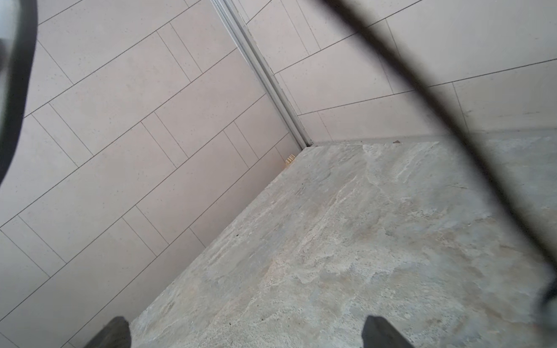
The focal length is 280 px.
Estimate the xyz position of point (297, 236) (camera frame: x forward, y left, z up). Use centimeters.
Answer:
(48.9, -2.8, -10.0)

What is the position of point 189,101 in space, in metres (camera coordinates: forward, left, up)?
(0.670, 0.221, 0.165)

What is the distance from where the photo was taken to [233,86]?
2.377 ft

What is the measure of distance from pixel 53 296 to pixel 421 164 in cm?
73.0

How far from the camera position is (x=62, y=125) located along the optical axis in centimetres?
53.8

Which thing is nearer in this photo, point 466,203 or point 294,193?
point 466,203

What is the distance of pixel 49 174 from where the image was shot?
1.734 feet

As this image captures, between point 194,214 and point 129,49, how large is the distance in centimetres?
38.7

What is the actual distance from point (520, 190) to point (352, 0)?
0.345 meters

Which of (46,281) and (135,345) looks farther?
(46,281)

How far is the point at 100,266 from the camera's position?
0.583 meters

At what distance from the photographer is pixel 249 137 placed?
756mm

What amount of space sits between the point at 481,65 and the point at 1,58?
0.512 m

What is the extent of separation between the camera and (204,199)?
0.698 metres

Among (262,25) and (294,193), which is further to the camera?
(262,25)

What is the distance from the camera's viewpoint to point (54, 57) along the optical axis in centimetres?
52.5

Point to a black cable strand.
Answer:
(380, 52)

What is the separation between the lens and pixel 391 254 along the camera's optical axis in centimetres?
36.2
